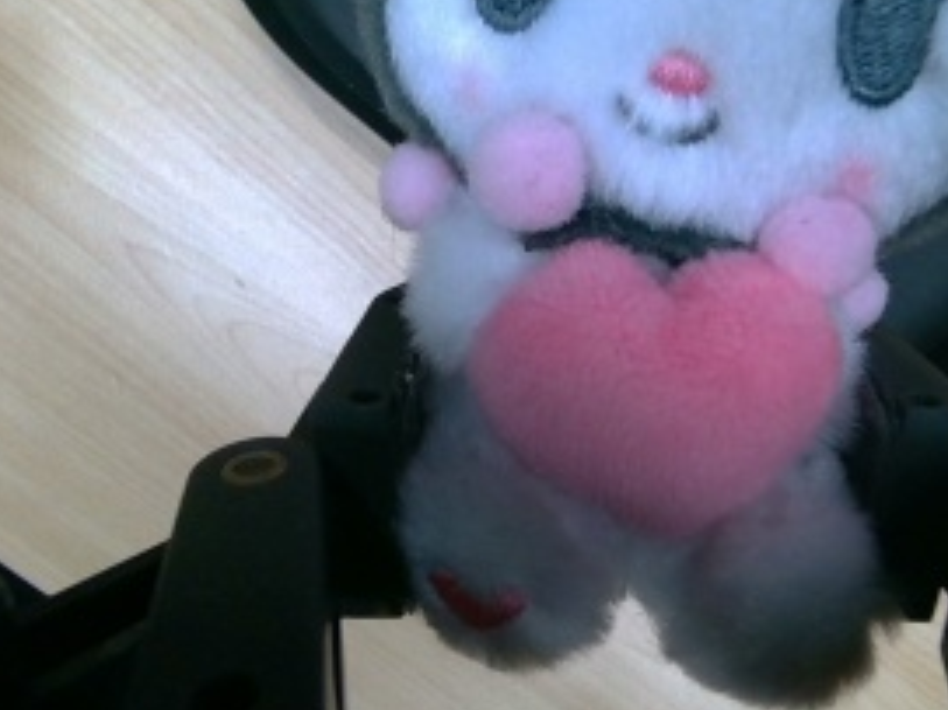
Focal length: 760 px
If you stood beside the camera facing the same way as the lens, which side is the pink heart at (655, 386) on, left or right?
Answer: right
Would turning the camera left swing it away from or toward the plush toy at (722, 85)?
Answer: away from
Rotate this image 180 degrees: would the plush toy then appear lower than the pink heart?
Answer: yes
If a printed copy of the photo were rotated by 180 degrees twice, where would the plush toy be, right or left?
Answer: right
Printing this photo line by line beginning at the top, would the pink heart start printing earlier than the plush toy?
Answer: no
